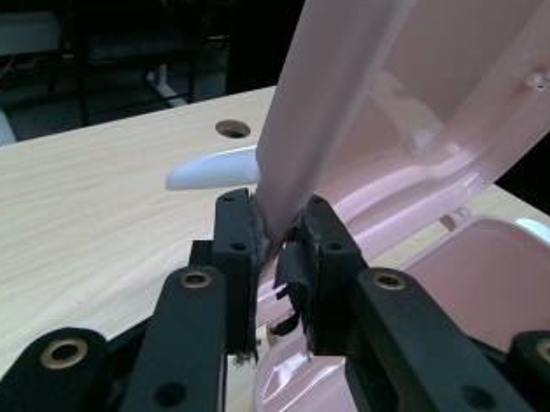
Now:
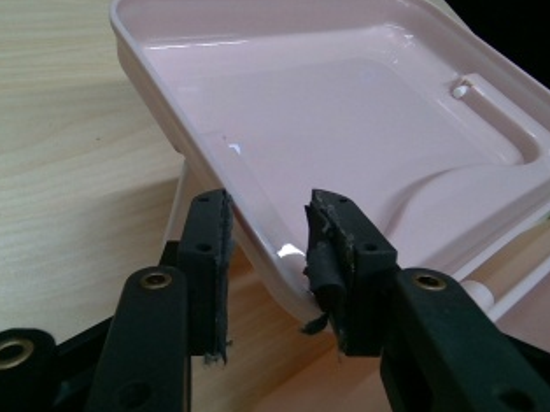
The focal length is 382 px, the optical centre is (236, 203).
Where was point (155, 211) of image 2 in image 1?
hidden
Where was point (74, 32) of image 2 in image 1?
[53, 223]
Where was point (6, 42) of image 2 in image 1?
[4, 247]
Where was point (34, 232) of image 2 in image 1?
hidden
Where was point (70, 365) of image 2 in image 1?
on the gripper
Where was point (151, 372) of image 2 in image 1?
on the gripper
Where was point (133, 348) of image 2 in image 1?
on the gripper
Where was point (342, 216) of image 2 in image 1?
on the gripper
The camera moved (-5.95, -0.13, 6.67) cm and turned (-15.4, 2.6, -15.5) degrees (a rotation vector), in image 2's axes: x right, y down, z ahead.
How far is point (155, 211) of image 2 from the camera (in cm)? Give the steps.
Match in image 1: hidden, so can't triangulate
Depth by eye ~ 22.5 cm
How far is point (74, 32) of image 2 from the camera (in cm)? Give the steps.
Match in image 1: (53, 223)
Lens distortion: small
With the camera's turn undone = (53, 223) rotated by (15.4, -2.6, 15.5) degrees = (39, 63)
Parallax in x = 39 - 74 = -35 px
Pixels from centre = 39 - 236 = -197 px
Depth = (focal length * move right - pixels from centre * move ahead) / parallax = (382 * (-5.95) - (-197) * 6.67) / (-35) = (-2272.9 - (-1313.99)) / (-35) = -958.91 / (-35) = 27.4 cm
